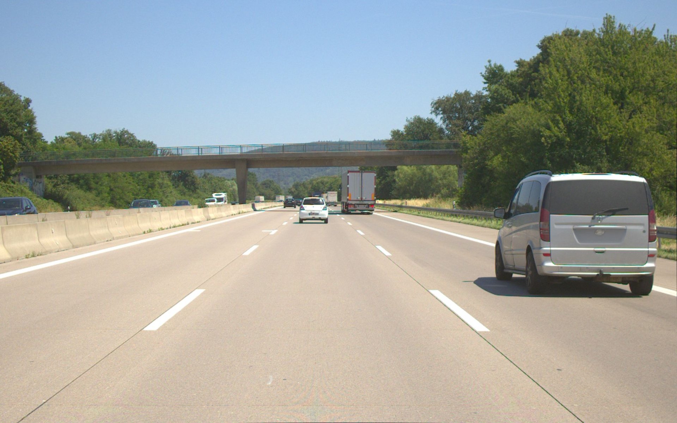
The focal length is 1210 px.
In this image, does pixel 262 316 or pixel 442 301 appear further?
pixel 442 301

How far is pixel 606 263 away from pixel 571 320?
2170 mm

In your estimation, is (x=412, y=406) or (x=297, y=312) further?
(x=297, y=312)

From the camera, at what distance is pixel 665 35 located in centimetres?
7567

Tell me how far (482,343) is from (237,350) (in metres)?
2.56

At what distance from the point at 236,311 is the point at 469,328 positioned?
11.0ft

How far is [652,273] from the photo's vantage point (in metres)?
16.9

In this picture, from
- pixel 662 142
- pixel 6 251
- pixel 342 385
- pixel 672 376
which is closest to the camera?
pixel 342 385

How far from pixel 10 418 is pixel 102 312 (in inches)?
290

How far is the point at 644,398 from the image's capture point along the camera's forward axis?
30.2 feet

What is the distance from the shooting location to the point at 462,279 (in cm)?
2203

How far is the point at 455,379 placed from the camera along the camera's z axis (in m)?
10.2

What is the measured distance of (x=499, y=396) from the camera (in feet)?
30.5

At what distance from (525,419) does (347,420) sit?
4.01ft

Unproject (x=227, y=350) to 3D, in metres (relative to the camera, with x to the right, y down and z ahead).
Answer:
(-1.06, 1.40, 11.85)

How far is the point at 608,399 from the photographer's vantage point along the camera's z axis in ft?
30.0

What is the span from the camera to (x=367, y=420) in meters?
8.22

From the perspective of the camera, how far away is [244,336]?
13.0m

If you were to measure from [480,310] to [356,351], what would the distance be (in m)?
4.79

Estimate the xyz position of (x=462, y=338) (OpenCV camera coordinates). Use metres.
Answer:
(1.35, 1.40, 13.00)

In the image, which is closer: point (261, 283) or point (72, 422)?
point (72, 422)

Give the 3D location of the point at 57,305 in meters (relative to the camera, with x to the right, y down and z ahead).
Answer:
(-3.81, 1.33, 16.53)

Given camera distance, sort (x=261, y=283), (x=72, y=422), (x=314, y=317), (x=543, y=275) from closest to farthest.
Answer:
(x=72, y=422), (x=314, y=317), (x=543, y=275), (x=261, y=283)
